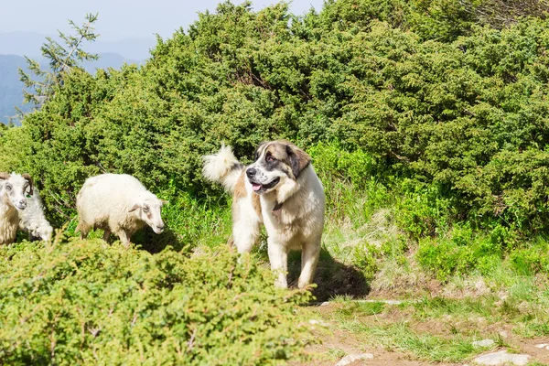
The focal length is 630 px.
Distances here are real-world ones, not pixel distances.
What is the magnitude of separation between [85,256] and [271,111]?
6184mm

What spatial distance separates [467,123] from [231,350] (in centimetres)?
509

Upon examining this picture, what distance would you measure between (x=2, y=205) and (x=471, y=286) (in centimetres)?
656

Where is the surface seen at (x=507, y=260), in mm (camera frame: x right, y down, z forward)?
(2425, 805, 6539)

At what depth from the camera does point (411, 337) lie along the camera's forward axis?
5461 mm

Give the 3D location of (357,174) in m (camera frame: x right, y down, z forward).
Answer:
(1.10, -0.12, 8.34)

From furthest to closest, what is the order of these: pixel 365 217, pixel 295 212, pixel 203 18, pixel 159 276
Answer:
pixel 203 18
pixel 365 217
pixel 295 212
pixel 159 276

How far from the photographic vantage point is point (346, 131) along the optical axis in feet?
28.4

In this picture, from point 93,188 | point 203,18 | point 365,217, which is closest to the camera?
point 365,217

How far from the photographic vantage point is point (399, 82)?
8.11 metres

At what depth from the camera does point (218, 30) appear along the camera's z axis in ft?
41.9

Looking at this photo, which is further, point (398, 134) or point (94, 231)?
point (94, 231)

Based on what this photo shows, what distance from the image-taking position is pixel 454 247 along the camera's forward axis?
22.7 feet

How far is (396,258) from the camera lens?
7.29 meters

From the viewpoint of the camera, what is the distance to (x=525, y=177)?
21.0 feet

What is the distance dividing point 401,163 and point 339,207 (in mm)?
1111

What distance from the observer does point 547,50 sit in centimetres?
774

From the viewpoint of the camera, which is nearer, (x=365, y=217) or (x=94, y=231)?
(x=365, y=217)

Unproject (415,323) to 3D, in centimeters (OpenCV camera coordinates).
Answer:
(135, 134, 600)

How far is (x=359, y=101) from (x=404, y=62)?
969mm

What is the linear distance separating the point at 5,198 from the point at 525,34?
24.7 ft

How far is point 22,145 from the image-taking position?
1234cm

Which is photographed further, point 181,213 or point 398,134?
point 181,213
